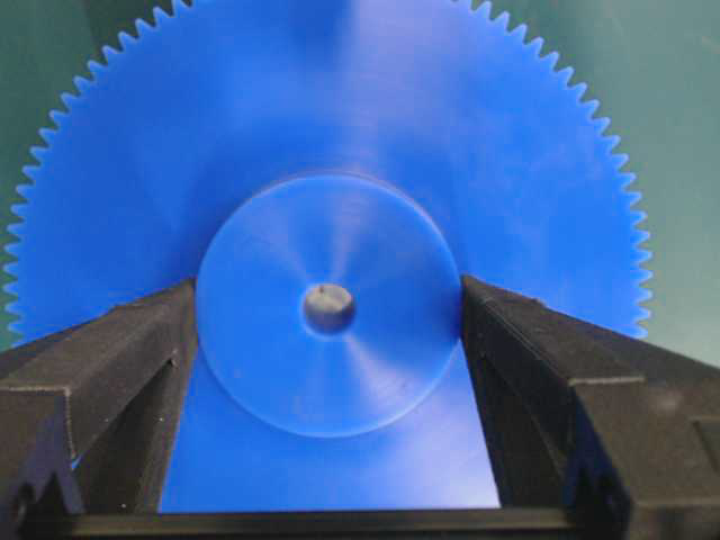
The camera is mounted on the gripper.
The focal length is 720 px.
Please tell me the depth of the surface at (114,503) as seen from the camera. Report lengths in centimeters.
12.1 cm
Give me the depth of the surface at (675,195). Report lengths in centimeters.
24.3 cm
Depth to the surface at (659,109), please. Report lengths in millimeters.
235 mm
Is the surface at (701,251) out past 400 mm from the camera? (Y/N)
N
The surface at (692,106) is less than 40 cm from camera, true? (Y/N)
Y
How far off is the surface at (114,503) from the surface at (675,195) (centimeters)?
20.4 cm
